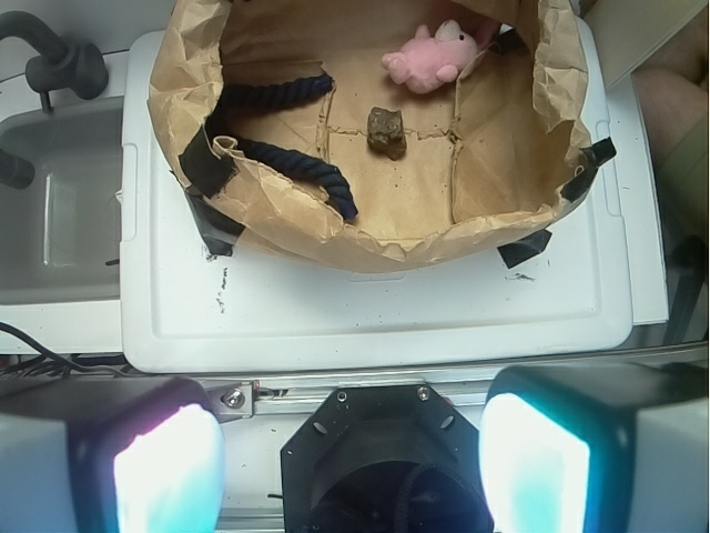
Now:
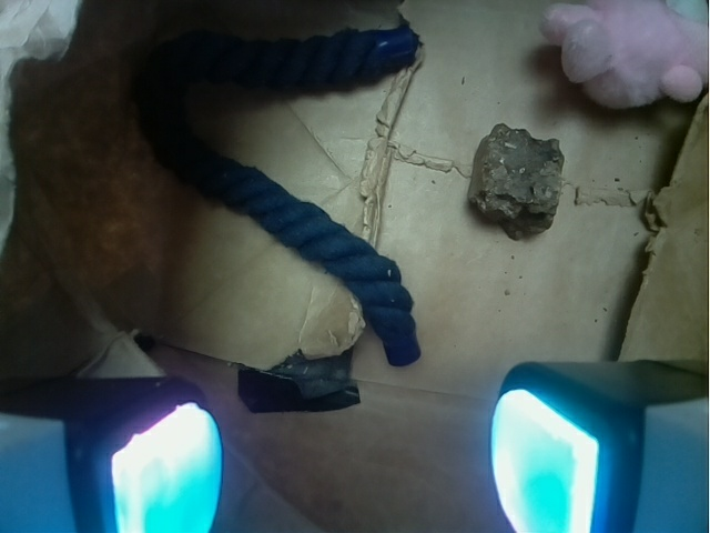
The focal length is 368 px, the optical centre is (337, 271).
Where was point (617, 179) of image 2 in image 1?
[435, 125]
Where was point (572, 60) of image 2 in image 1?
[393, 75]
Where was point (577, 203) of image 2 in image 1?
[419, 139]
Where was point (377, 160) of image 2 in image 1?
[322, 132]
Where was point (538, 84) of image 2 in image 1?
[390, 91]
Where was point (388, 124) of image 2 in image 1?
[325, 116]
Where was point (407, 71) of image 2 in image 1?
[329, 93]
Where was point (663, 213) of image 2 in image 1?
[456, 133]
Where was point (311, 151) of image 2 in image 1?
[290, 134]
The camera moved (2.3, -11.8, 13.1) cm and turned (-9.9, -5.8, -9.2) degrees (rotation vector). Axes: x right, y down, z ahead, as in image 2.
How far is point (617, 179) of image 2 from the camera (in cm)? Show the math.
In image 1: (435, 125)
Lens distortion: too large to triangulate
Estimated depth ≈ 13.5 cm
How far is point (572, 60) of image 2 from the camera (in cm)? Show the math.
In image 1: (393, 75)
Lens distortion: too large to triangulate
Estimated depth ≈ 10.4 cm
